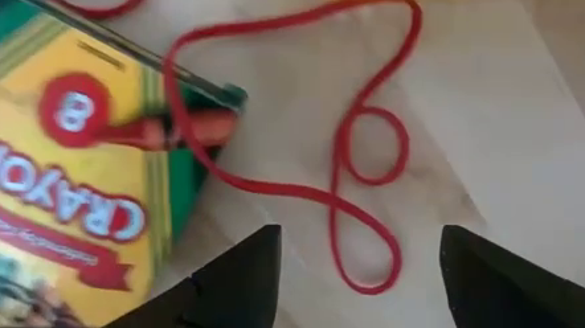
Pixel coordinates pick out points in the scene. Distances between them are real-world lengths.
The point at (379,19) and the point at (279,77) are 3cm apart.
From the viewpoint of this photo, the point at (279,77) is 12cm away.
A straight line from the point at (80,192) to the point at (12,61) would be 3cm long.
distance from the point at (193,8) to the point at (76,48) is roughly 3cm
